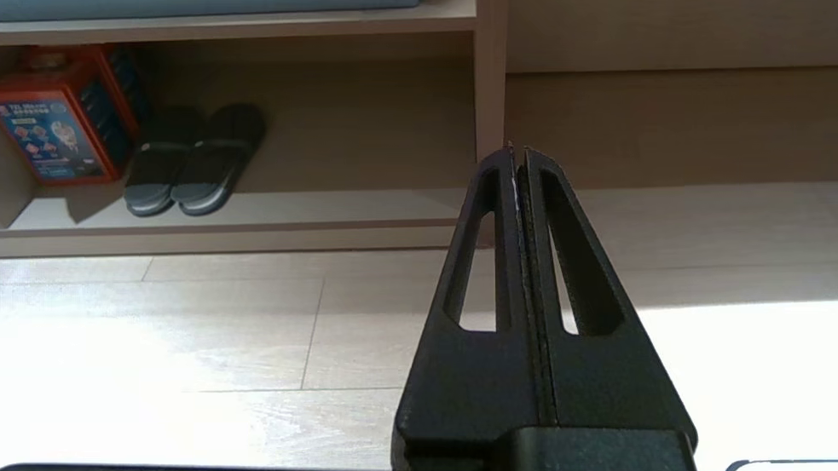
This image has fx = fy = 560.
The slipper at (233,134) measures 103 mm across.
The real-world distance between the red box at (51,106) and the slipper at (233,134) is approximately 274 mm.
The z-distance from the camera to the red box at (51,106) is 878 mm.
